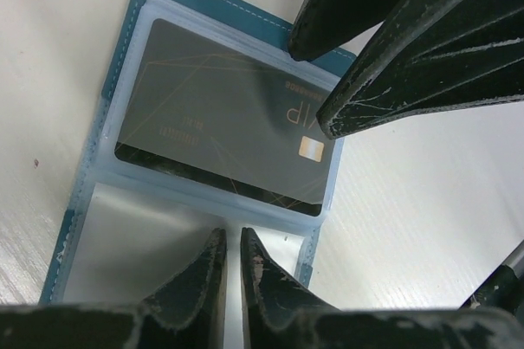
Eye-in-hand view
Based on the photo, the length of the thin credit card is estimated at 8 cm.
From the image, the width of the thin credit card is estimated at 5 cm.
